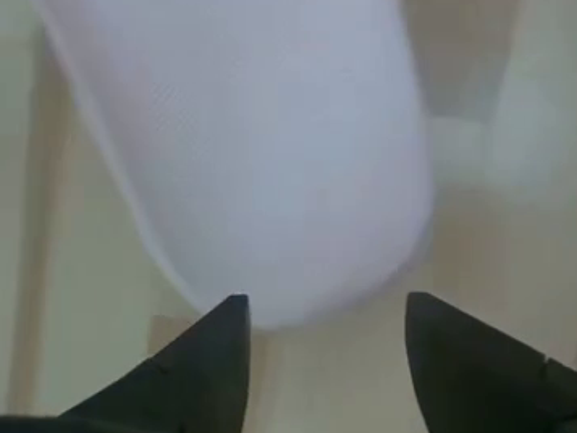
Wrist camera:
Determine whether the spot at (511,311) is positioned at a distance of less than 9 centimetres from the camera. No.
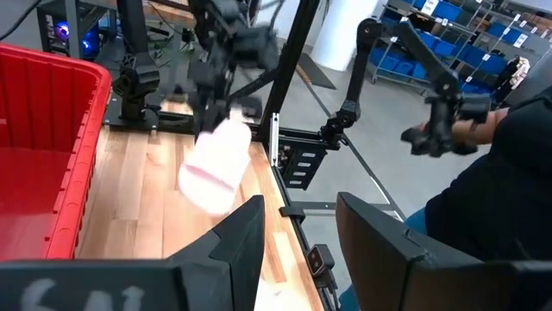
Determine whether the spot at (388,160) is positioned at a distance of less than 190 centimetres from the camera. No.
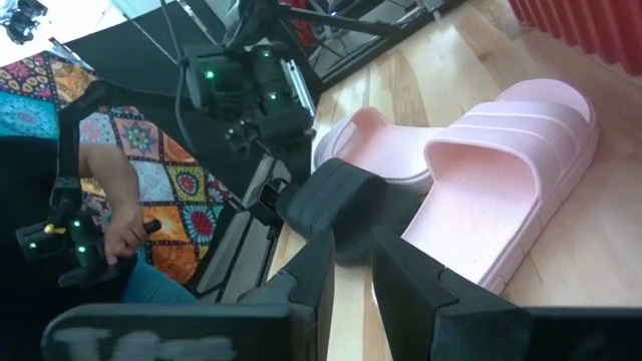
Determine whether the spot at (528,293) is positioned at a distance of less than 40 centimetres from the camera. Yes.
